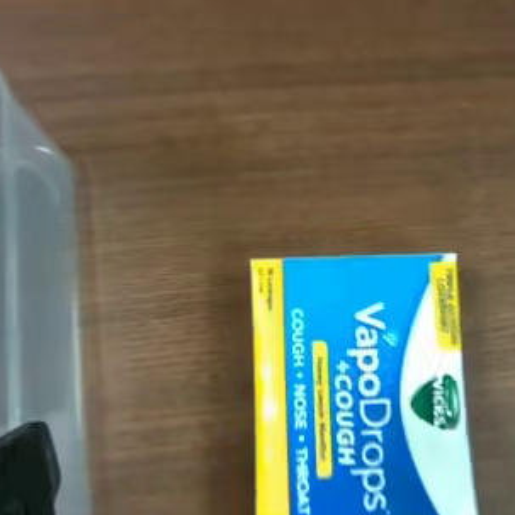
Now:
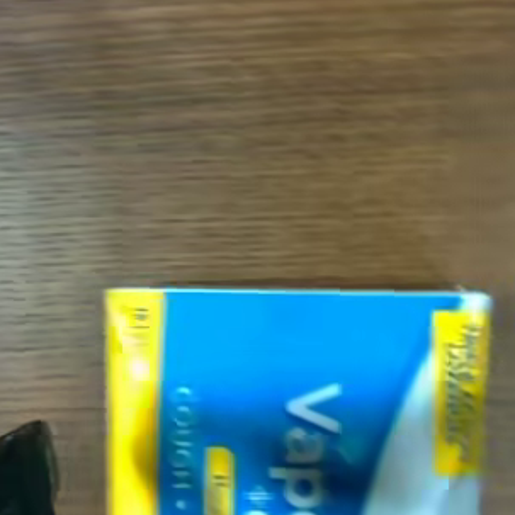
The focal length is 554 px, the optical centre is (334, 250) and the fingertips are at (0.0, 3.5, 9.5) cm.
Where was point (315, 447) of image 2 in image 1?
[372, 337]
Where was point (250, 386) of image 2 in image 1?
[334, 307]
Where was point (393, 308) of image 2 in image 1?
[408, 262]
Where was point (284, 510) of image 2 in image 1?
[358, 373]
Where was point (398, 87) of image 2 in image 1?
[390, 156]
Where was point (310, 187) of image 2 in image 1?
[346, 213]
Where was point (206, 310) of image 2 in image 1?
[306, 267]
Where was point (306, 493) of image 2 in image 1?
[369, 363]
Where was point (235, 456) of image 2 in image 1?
[328, 345]
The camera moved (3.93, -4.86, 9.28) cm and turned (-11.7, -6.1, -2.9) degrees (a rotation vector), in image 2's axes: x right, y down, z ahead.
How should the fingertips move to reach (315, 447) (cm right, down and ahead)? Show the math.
In image 1: (372, 337)
Lens distortion: small
Corrected for the turn = (372, 337) rotated by (11.7, 6.1, 2.9) degrees = (430, 227)
Disparity in y = 227 - 447 = -220 px
Pixels from centre = 227 - 250 = -23 px
Depth = (focal length * move down - pixels from centre * move ahead) / disparity = (554 * (-4.86) - (-23) * 9.28) / (-220) = (-2692.44 - (-213.44)) / (-220) = -2479 / (-220) = 11.3 cm
Right of the camera = (x - centre x) * depth / focal length = (315 - 334) * 11.3 / 554 = -0.4 cm
Down from the camera = (y - centre y) * depth / focal length = (447 - 250) * 11.3 / 554 = 4.0 cm
Offset = (right, down, depth) - fingertips = (-0.4, 4.0, 11.3) - (0.0, 3.5, 9.5) = (-0.4, 0.5, 1.8) cm
Between the fingers? maybe
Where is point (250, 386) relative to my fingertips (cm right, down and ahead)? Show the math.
In image 1: (334, 307)
Lens distortion: small
Corrected for the turn = (334, 307) rotated by (11.7, 6.1, 2.9) degrees = (393, 195)
Disparity in y = 195 - 386 = -191 px
Pixels from centre = 195 - 250 = -55 px
Depth = (focal length * move down - pixels from centre * move ahead) / disparity = (554 * (-4.86) - (-55) * 9.28) / (-191) = (-2692.44 - (-510.4)) / (-191) = -2182.04 / (-191) = 11.4 cm
Right of the camera = (x - centre x) * depth / focal length = (250 - 334) * 11.4 / 554 = -1.7 cm
Down from the camera = (y - centre y) * depth / focal length = (386 - 250) * 11.4 / 554 = 2.8 cm
Offset = (right, down, depth) - fingertips = (-1.7, 2.8, 11.4) - (0.0, 3.5, 9.5) = (-1.7, -0.7, 1.9) cm
Between the fingers? no
